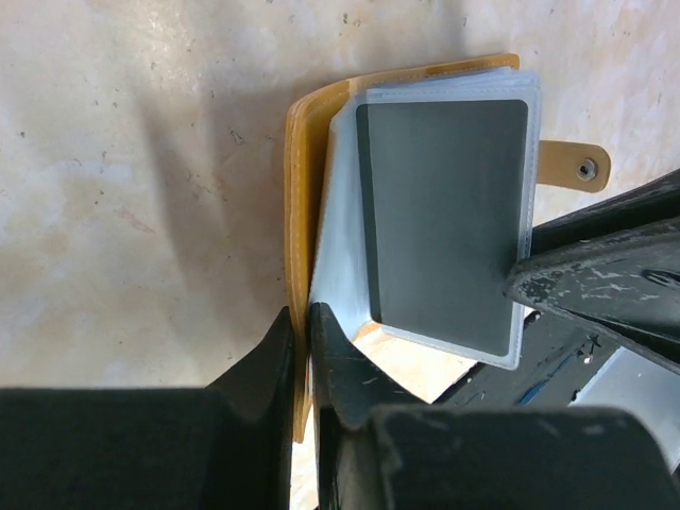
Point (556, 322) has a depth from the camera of 32.3 centimeters.
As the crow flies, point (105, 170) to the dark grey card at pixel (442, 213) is 10.2 centimeters.
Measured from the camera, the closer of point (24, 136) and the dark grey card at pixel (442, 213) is point (24, 136).
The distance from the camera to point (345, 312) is 16.6 centimeters.
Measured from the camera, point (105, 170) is 11.7 centimeters away.
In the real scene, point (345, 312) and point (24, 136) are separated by 11.0 centimeters, point to point.
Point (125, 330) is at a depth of 13.4 centimeters.
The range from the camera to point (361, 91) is 15.5 centimeters.
